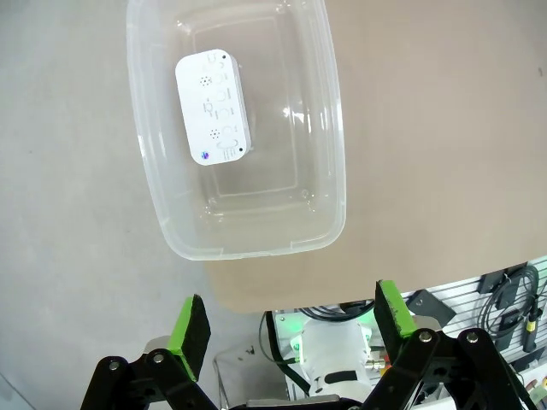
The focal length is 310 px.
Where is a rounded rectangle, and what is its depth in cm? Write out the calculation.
Pixel: (212, 108)
Endpoints: (182, 112), (244, 101)
Apparent size = √((244 - 182)² + (112 - 101)²) = 63 px
True size ≈ 7.5 cm
Depth = focal length · true size / apparent size = 310 · 7.5 / 63 = 36.9 cm
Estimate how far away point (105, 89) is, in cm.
117.9
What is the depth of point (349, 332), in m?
0.598
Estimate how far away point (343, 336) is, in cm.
58.6
